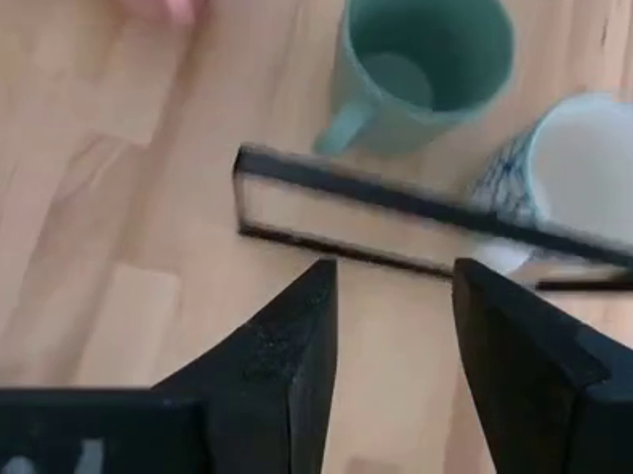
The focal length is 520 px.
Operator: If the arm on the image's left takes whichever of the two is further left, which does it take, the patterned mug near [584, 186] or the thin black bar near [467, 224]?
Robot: the thin black bar
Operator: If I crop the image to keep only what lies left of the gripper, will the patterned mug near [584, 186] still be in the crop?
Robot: no
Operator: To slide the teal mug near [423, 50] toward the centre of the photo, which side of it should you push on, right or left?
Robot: right
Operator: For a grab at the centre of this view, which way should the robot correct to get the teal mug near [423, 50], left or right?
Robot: right
